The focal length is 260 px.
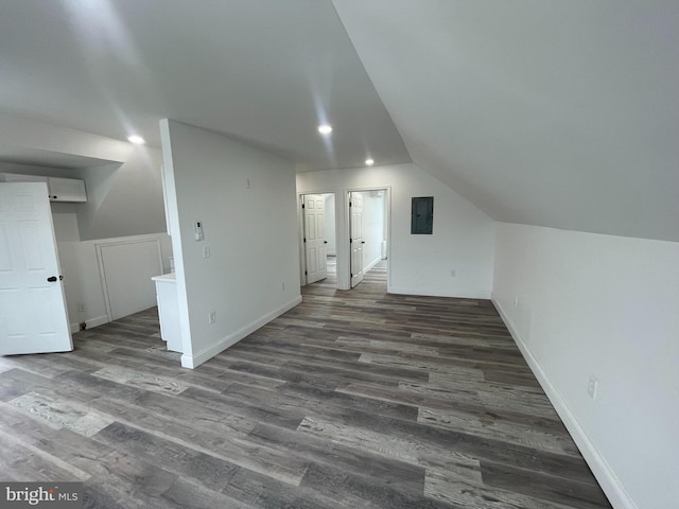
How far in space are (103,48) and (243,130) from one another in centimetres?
141

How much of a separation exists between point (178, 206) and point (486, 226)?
14.8ft

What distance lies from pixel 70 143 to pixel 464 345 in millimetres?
4854

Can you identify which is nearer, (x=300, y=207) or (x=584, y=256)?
(x=584, y=256)

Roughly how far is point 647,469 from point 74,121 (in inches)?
186

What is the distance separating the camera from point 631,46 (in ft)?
1.69

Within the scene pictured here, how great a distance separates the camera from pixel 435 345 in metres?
3.05

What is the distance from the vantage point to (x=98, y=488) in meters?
1.50

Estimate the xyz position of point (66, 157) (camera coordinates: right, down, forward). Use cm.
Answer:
(-306, -109, 296)

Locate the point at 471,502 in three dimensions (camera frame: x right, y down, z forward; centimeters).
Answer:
(69, 129, 138)

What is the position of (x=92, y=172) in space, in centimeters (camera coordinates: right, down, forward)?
(-328, -109, 351)

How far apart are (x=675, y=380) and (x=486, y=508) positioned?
1.03 m

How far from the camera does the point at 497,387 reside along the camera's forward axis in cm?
228

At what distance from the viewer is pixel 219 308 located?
301 cm

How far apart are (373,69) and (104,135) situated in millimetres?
3226

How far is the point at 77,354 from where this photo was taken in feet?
10.0

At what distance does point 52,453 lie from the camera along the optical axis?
1730 millimetres

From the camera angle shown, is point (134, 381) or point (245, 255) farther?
point (245, 255)

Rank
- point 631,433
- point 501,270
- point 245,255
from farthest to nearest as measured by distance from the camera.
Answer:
1. point 501,270
2. point 245,255
3. point 631,433

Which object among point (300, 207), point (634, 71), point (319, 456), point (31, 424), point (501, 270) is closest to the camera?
point (634, 71)

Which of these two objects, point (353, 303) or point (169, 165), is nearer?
point (169, 165)

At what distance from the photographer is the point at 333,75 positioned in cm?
172

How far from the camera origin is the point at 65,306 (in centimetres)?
312
